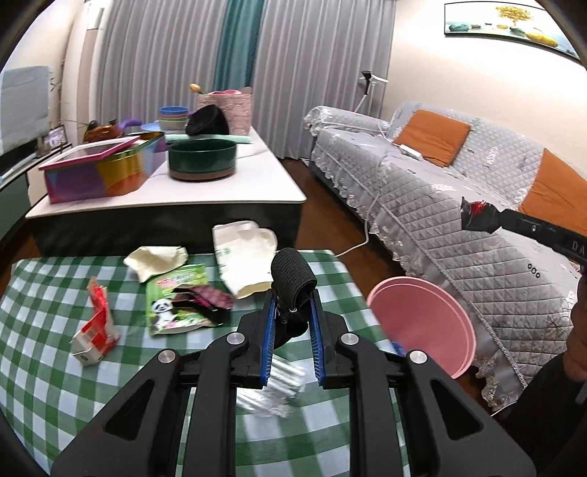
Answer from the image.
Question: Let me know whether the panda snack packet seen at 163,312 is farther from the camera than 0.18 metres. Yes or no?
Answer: yes

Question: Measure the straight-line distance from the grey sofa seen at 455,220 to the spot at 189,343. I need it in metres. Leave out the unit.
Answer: 0.731

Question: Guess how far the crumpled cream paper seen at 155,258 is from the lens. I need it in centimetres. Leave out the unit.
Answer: 29.0

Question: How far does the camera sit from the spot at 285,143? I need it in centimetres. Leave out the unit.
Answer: 208.2

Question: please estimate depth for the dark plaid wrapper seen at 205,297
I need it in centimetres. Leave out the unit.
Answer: 24.7

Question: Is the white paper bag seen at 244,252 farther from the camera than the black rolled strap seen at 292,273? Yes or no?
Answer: yes

